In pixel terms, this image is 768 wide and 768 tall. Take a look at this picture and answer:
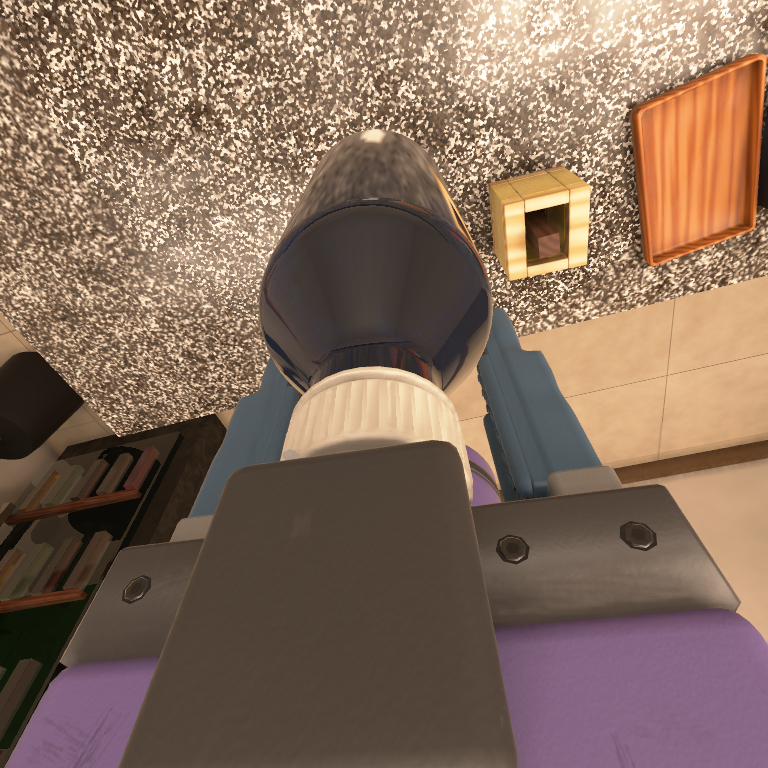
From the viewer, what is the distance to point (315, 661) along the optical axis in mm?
37

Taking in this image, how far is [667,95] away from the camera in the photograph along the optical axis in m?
0.529

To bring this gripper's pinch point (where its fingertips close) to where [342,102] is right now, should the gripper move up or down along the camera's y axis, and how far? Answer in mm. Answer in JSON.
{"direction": "up", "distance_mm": 344}

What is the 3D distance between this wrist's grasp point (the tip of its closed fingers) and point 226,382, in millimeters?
730

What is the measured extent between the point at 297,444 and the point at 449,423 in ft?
0.084

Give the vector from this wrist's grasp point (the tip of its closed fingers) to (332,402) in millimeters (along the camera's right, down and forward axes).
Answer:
(-11, 12, -86)

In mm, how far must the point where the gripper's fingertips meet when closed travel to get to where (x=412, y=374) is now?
80

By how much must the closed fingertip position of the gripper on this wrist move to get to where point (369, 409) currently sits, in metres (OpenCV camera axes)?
(-0.005, 0.013, -0.089)

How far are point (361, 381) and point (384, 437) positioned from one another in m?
0.014

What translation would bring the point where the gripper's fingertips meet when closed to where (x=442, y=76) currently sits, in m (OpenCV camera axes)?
(0.068, -0.365, 0.377)

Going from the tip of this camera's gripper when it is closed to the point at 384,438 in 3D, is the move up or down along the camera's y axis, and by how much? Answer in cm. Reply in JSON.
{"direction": "down", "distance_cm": 1.7}

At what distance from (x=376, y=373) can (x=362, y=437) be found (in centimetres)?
1.6

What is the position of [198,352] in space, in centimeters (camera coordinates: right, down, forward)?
(-33.1, -5.6, 78.3)

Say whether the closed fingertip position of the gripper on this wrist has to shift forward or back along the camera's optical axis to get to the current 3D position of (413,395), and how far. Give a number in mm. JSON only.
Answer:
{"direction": "back", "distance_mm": 84}

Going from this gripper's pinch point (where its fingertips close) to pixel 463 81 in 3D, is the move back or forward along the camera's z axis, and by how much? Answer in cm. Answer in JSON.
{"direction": "forward", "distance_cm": 38.0}

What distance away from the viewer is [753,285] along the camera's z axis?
1.614 meters

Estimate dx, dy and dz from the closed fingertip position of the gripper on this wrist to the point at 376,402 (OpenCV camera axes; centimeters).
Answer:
(-0.4, 1.2, -8.7)

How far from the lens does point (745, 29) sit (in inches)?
19.93

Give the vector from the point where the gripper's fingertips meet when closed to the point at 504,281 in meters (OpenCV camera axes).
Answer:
(0.188, -0.154, 0.540)

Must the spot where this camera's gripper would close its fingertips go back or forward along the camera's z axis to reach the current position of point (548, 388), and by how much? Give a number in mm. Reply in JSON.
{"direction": "back", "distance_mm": 51}
